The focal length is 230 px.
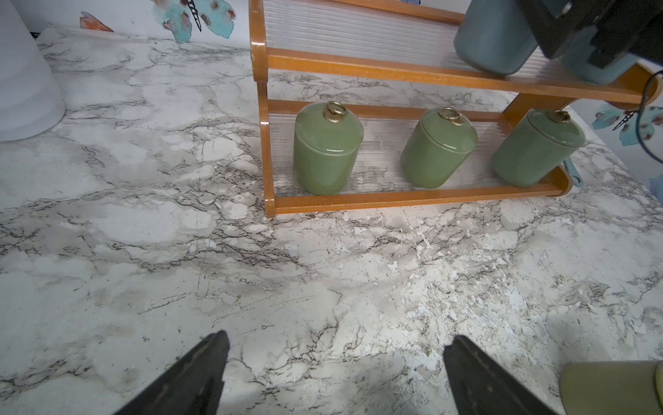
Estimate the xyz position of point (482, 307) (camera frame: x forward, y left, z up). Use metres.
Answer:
(0.282, -0.180, -0.109)

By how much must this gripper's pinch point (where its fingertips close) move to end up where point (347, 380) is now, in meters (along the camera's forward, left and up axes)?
(0.124, -0.012, -0.098)

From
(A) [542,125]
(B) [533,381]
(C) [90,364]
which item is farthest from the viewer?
(A) [542,125]

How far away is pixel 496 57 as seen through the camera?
21.4 cm

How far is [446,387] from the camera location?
23.2cm

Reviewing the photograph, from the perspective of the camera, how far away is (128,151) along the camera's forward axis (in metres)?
0.290

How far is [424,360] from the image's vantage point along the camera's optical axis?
24.1 centimetres

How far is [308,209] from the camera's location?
0.901 feet

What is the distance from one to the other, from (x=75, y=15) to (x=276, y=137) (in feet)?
1.246

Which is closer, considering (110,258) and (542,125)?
(110,258)

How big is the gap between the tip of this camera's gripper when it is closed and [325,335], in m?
0.154

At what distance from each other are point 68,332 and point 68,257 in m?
0.068

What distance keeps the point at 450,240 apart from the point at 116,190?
0.415 meters

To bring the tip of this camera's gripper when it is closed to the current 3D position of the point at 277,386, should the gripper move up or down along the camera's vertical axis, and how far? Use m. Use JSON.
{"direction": "down", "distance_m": 0.095}

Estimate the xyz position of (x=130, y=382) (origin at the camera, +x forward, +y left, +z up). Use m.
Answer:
(0.189, 0.167, -0.130)

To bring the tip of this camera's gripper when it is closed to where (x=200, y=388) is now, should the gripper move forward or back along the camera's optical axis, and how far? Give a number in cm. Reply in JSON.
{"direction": "back", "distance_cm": 1.7}

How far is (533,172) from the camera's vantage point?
34.6 cm

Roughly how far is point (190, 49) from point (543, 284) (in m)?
0.655

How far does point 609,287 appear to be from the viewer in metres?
0.337

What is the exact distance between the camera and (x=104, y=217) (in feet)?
0.809

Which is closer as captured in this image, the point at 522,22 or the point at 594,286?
the point at 522,22

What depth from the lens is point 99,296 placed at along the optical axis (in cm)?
21.2

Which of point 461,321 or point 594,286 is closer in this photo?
point 461,321

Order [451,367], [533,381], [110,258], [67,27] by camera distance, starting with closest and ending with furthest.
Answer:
[451,367] < [110,258] < [533,381] < [67,27]

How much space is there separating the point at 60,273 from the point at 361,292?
0.950 ft

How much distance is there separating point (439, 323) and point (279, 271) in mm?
186

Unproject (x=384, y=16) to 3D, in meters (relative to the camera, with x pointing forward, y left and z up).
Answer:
(0.264, -0.057, 0.207)
